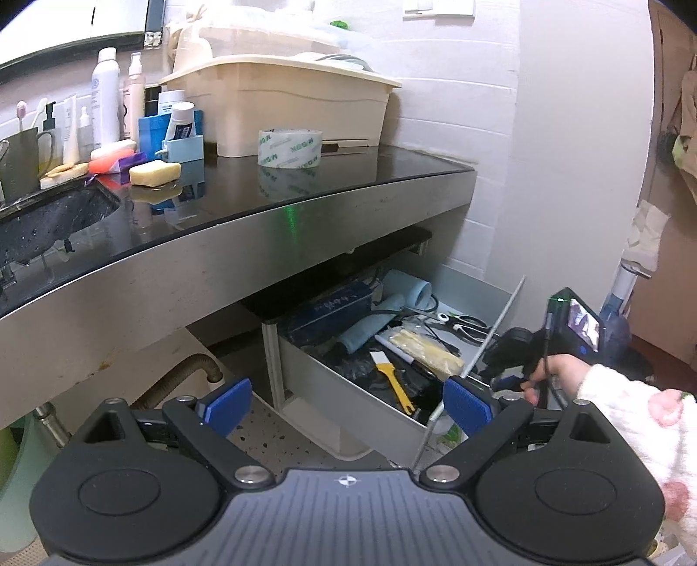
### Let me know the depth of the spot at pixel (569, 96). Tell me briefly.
The depth at the spot at pixel (569, 96) is 39.1 cm.

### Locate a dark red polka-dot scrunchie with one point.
I don't see a dark red polka-dot scrunchie.

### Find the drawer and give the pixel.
(349, 392)

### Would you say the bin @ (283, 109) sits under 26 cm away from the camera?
No

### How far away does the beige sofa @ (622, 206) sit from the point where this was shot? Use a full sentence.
I don't see the beige sofa anywhere in the frame.

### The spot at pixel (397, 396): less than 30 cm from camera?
No

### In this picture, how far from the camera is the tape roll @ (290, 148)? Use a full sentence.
The tape roll @ (290, 148) has a depth from the camera of 34.7 cm.

